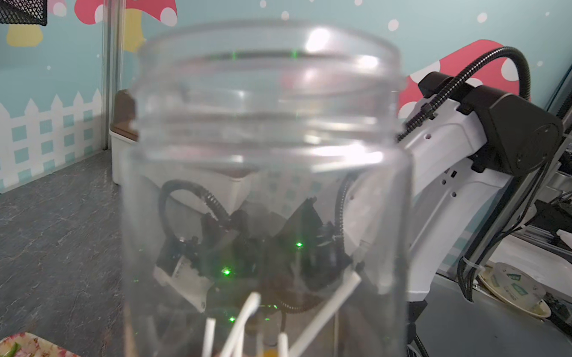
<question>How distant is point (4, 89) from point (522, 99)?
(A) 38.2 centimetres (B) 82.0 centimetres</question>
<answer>B</answer>
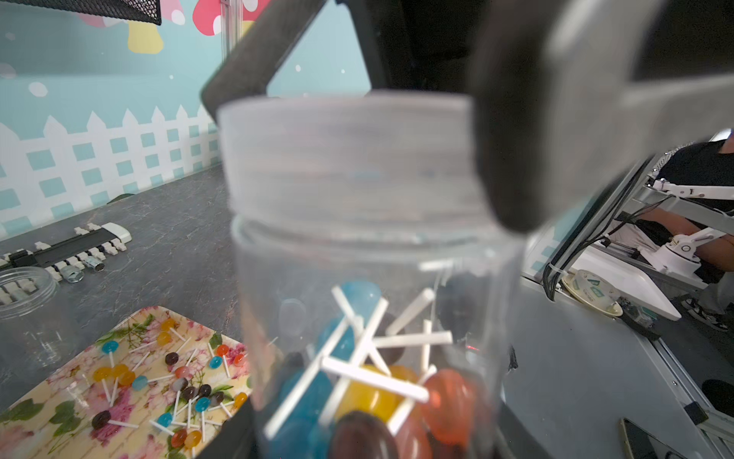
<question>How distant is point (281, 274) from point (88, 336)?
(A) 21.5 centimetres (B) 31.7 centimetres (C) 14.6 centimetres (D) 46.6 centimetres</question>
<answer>D</answer>
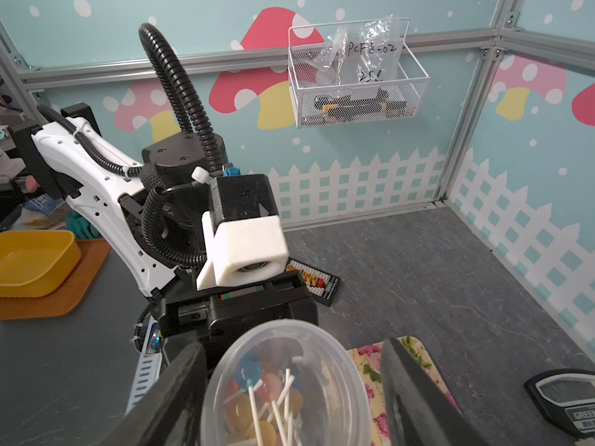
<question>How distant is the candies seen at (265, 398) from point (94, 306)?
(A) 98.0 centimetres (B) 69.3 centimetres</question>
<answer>B</answer>
